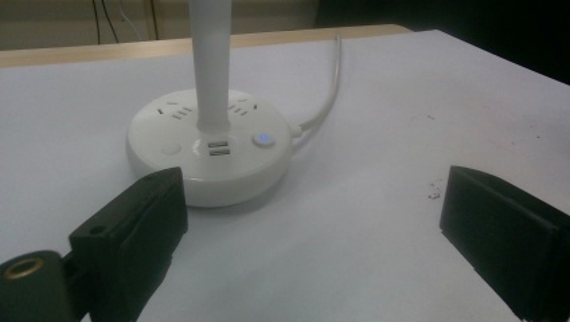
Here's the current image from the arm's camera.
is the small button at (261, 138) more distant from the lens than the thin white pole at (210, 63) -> yes
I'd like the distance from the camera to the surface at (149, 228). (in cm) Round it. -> 7
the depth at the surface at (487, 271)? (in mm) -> 73
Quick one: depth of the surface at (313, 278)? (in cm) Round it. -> 17
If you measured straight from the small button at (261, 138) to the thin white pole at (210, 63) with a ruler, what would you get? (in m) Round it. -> 0.06
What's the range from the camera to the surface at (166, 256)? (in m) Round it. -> 0.08
